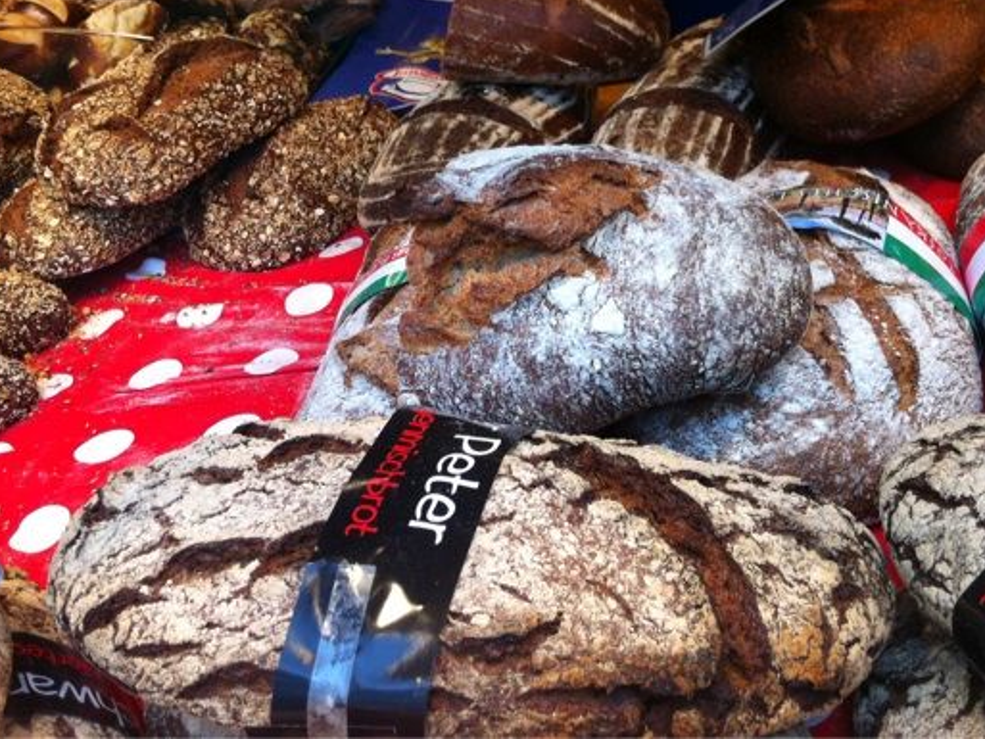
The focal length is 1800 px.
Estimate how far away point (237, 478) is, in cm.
84.6
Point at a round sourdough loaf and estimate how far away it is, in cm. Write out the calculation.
Location: (571, 292)
Opposite edges: (333, 338), (805, 258)
Apparent size = √((805 − 333)² + (338 − 258)²) = 479 px
True size ≈ 25.5 cm
Distance from the camera = focal length × true size / apparent size = 1800 × 25.5 / 479 = 95.8 cm
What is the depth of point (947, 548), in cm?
84.7
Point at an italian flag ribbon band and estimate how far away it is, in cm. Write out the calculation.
Location: (876, 233)
Opposite edges: (786, 189), (972, 309)
Apparent size = √((972 − 786)² + (309 − 189)²) = 221 px
True size ≈ 13.5 cm
Distance from the camera = focal length × true size / apparent size = 1800 × 13.5 / 221 = 110.0 cm
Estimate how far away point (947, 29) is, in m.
1.254
